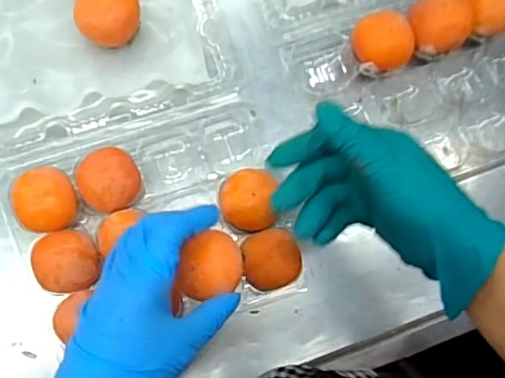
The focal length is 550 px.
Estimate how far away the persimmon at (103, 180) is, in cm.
45.5
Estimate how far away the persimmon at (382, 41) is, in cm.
48.2
